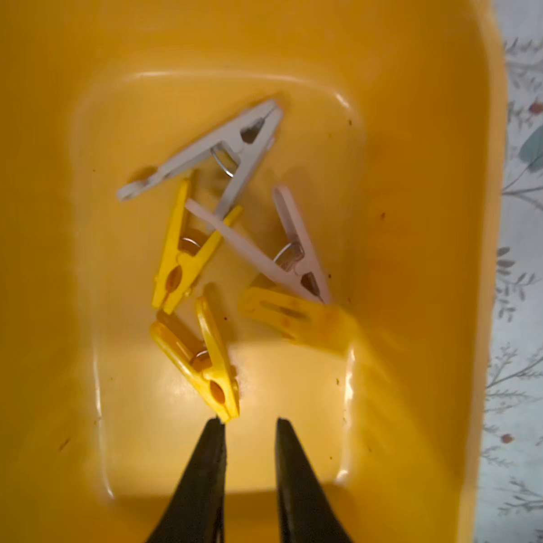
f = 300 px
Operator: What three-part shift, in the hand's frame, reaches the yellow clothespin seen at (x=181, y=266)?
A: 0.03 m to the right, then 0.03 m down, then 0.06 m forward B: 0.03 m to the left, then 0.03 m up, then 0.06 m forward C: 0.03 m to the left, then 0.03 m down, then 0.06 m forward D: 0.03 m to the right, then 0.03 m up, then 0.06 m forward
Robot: B
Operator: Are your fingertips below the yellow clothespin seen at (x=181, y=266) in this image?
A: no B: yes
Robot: B
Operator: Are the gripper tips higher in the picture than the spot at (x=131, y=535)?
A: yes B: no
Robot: A
